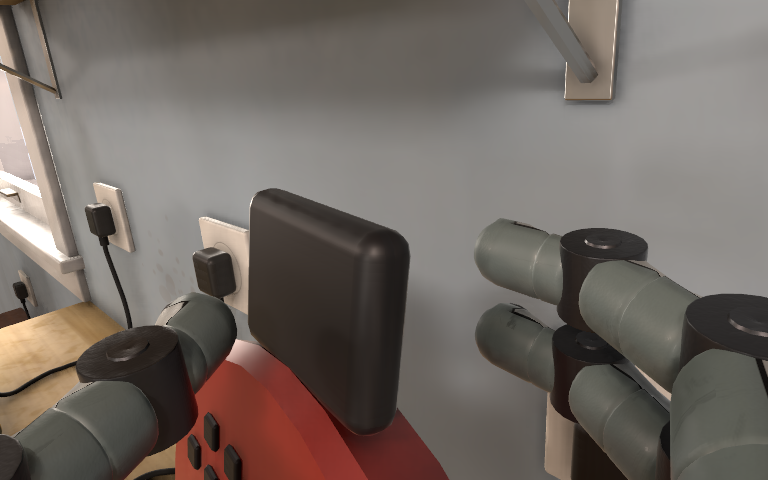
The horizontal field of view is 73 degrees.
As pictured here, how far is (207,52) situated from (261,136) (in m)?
0.09

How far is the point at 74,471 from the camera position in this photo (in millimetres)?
79

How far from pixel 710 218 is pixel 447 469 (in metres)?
0.24

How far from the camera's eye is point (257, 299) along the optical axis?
0.16 m

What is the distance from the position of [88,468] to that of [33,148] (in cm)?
93.6

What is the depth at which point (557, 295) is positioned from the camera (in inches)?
4.16

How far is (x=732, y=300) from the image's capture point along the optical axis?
0.08 meters

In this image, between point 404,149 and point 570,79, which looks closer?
point 570,79

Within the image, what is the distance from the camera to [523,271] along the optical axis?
0.359 ft

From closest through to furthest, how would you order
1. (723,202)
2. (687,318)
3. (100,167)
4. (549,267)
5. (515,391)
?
(687,318), (549,267), (723,202), (515,391), (100,167)

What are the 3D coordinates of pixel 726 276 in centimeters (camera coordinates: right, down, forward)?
(13.0, 1.4, 19.8)

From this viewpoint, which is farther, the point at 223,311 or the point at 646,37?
the point at 646,37

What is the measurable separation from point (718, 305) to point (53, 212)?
0.99 meters

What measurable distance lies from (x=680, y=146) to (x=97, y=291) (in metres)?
0.91

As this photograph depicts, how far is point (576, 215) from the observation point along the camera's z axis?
0.23 m

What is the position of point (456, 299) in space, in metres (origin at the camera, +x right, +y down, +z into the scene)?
(0.042, 0.034, 0.300)

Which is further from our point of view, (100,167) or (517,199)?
(100,167)

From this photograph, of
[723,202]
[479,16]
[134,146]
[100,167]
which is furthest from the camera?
[100,167]

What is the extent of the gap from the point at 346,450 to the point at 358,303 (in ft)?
0.12

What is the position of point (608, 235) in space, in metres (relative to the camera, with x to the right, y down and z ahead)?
(0.045, -0.001, 0.104)

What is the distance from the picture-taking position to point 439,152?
27.8cm

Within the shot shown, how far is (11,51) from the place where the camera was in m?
0.78

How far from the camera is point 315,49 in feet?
1.07
